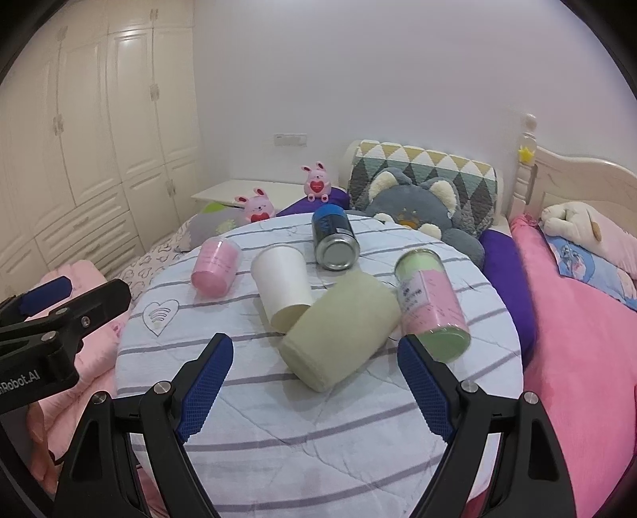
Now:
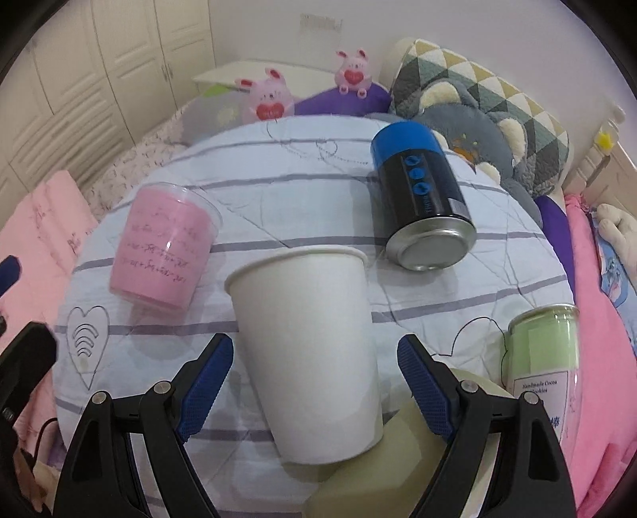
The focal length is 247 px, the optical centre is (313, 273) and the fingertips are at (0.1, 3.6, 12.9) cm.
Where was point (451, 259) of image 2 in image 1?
[348, 258]
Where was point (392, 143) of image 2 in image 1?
[316, 217]
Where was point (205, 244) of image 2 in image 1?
[235, 266]
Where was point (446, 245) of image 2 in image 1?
[341, 249]
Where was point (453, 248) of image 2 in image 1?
[346, 251]
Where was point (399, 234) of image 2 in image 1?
[318, 249]
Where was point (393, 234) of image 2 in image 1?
[316, 250]
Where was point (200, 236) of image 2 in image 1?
[234, 259]
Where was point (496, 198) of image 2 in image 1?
[398, 233]
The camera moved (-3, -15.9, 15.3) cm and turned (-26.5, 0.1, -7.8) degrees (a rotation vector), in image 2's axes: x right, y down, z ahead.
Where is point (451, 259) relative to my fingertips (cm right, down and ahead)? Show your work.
Same point in image 1: (348, 258)
Lens distortion: noticeable, but triangulation still works here
Without the rotation = (348, 258) rotated by (26.5, -0.1, 7.8) degrees = (363, 137)
Disparity in y = 137 - 259 = -122 px
Pixels from centre = 137 - 273 = -136 px
Depth = (focal length × move down - pixels from centre × move ahead) / disparity = (247 × (-15.9) - (-136) × 15.3) / (-122) = (-3927.3 - (-2080.8)) / (-122) = -1846.5 / (-122) = 15.1 cm
Right of the camera ≈ 9.5 cm
Down from the camera ≈ -1.0 cm
From the fingertips = (right, down, depth) - fingertips = (9.5, -1.0, 15.1) - (0.1, 3.6, 12.9) = (9.4, -4.6, 2.2) cm
Between the fingers? no
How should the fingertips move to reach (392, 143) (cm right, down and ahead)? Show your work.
Same point in image 1: (316, 217)
Lens distortion: too large to triangulate
Depth ≈ 16.1 cm
Right of the camera ≈ 5.9 cm
Down from the camera ≈ -9.8 cm
From the fingertips = (right, down, depth) - fingertips = (5.9, -9.8, 16.1) - (0.1, 3.6, 12.9) = (5.8, -13.4, 3.2) cm
Between the fingers? no
